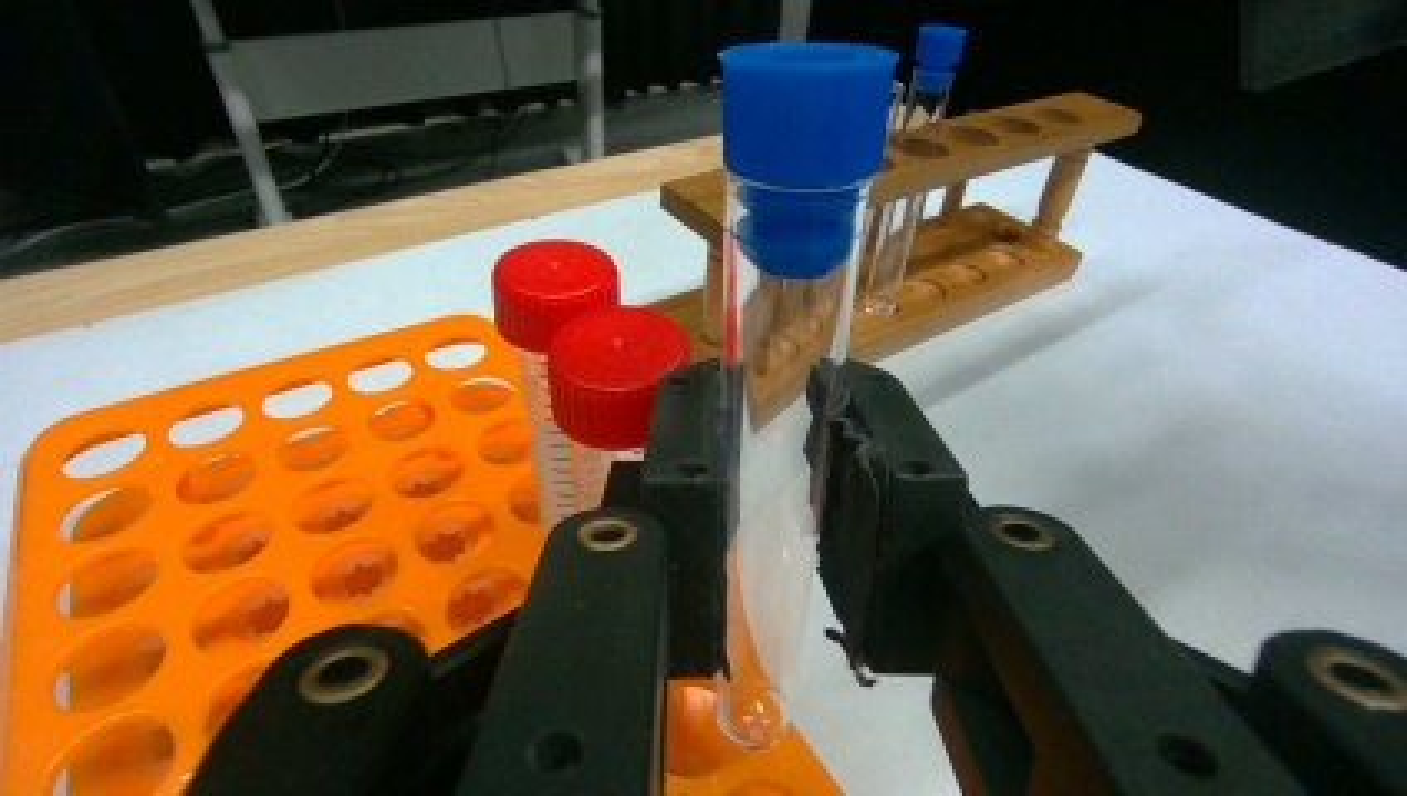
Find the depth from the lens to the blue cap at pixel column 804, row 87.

5.5 cm

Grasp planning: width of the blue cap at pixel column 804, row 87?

1.3 cm

